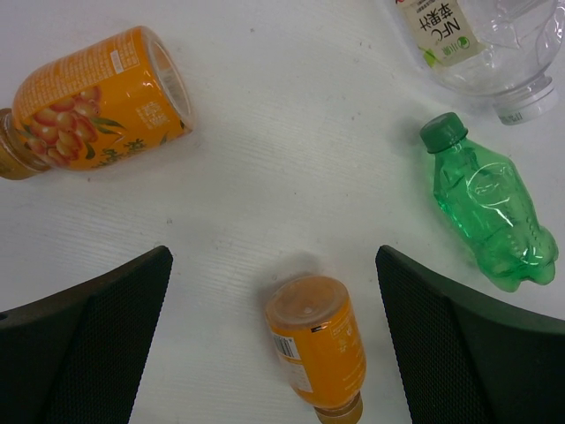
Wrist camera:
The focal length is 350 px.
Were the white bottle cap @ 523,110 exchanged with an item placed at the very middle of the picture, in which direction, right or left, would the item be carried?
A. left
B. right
B.
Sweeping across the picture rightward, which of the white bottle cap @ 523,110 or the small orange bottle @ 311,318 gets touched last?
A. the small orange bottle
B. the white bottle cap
B.
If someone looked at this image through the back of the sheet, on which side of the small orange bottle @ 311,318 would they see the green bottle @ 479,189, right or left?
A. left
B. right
A.
